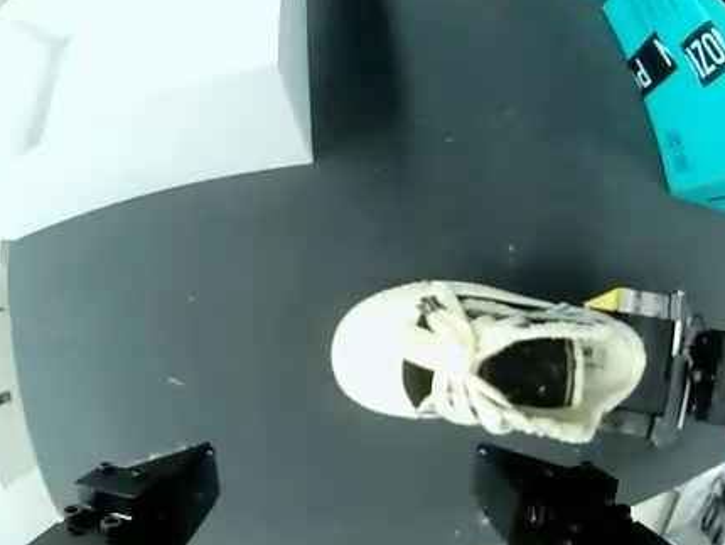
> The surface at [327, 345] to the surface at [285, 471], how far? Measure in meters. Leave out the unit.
0.12
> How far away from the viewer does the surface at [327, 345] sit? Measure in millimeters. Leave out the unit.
277
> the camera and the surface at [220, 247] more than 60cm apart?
No.
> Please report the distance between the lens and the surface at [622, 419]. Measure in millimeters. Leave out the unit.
232
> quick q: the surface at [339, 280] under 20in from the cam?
Yes.
